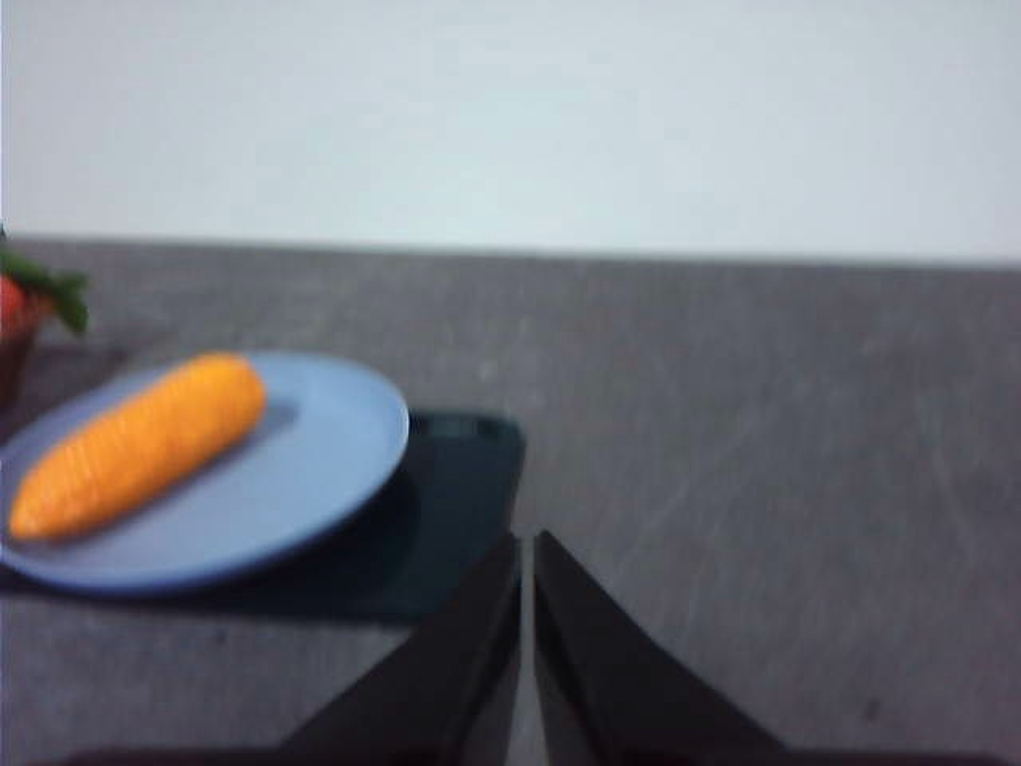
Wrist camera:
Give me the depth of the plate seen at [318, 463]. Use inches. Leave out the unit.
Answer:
15.2
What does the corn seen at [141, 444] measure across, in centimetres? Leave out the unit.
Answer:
4.6
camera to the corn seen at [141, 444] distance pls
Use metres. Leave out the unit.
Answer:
0.338
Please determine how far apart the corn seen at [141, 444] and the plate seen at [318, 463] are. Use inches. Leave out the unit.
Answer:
3.3
